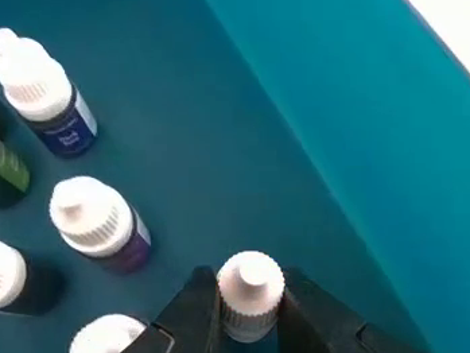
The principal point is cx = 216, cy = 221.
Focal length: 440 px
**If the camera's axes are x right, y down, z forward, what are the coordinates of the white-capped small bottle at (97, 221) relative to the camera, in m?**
(-0.027, 0.001, 0.102)

